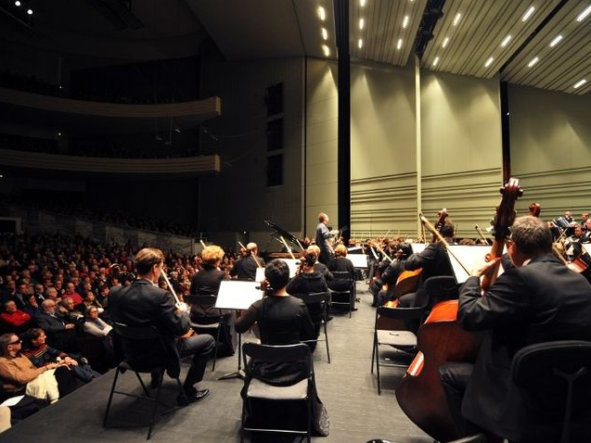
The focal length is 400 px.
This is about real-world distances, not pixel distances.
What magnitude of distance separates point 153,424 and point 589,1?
10662mm

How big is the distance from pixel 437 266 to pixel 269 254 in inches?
384

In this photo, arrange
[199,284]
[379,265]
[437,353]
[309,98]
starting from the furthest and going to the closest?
[309,98], [379,265], [199,284], [437,353]

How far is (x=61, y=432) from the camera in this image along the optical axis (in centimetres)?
306

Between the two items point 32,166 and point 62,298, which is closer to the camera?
point 62,298

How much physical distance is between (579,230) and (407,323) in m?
3.72

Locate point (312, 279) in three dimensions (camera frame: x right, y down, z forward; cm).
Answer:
(21, 73, 501)

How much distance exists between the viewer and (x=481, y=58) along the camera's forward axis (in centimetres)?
1152

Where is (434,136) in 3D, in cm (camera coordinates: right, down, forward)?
(468, -286, 1353)

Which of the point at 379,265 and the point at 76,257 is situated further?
the point at 76,257

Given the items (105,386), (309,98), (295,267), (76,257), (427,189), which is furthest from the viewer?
(309,98)

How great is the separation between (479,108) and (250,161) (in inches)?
381

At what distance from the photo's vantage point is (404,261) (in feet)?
15.3

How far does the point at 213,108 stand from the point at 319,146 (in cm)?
513

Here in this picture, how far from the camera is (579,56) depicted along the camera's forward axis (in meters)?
9.75

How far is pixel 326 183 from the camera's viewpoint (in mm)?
16074

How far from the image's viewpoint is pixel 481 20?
33.5 ft

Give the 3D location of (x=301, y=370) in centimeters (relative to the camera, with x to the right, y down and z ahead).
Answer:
(5, 110, 294)

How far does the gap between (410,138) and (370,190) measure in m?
2.31

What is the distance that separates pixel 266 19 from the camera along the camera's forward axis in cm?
1493

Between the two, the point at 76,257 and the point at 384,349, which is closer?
the point at 384,349

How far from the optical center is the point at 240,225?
18.2m

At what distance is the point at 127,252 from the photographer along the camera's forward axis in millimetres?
14155
